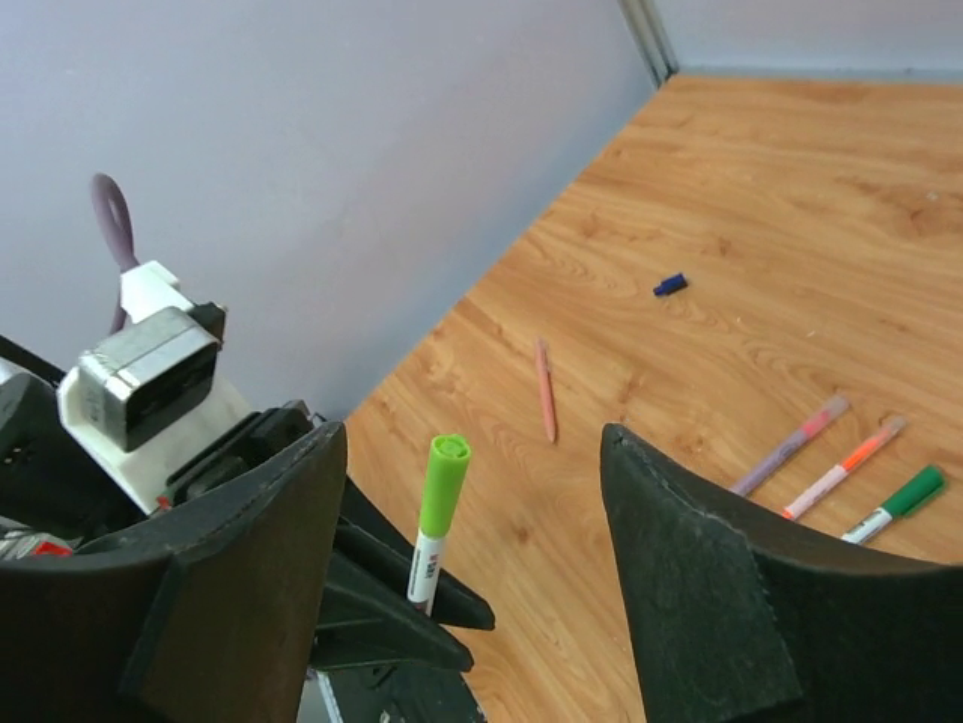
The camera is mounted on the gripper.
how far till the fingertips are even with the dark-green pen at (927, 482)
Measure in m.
Approximately 0.098 m.
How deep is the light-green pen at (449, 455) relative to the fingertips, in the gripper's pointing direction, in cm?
About 0.7 cm, forward only.
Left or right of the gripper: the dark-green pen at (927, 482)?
Right, no doubt.
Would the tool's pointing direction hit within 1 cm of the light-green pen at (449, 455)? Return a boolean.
false
